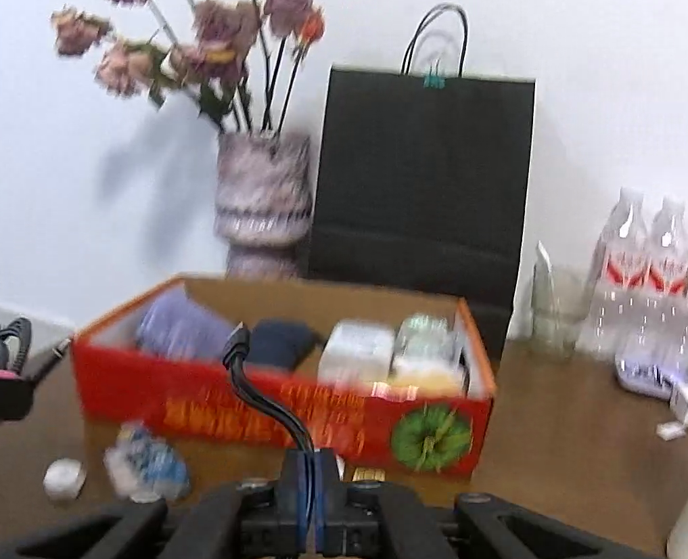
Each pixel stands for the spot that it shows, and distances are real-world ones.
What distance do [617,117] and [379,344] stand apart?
0.42 meters

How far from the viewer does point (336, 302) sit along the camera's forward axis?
1.778 feet

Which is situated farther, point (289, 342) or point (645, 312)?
point (645, 312)

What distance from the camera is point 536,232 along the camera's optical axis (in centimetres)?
61.8

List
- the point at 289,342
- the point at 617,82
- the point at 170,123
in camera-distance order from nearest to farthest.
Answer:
1. the point at 289,342
2. the point at 617,82
3. the point at 170,123

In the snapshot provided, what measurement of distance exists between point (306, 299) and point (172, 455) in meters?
0.26

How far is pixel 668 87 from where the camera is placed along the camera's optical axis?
20.15 inches

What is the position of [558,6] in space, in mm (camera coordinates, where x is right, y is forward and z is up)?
(277, 535, 357)

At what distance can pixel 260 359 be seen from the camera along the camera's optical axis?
0.43m

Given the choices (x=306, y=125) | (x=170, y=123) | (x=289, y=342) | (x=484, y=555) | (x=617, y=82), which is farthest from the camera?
(x=170, y=123)

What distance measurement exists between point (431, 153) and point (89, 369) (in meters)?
0.41

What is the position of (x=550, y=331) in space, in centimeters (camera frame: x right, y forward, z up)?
(25.2, 57.5, -5.8)

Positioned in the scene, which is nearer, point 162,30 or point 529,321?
point 529,321

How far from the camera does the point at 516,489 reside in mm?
325

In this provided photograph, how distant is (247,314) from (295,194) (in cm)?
16.7

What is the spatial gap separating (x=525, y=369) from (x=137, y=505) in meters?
0.52

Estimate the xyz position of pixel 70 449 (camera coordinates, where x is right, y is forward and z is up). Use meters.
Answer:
(-0.207, 0.323, -0.124)

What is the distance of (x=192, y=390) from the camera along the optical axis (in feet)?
1.11

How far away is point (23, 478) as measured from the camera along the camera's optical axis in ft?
0.91

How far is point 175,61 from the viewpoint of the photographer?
1.867 ft

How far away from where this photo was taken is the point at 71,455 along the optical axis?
314 millimetres

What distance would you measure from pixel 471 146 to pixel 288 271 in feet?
0.94
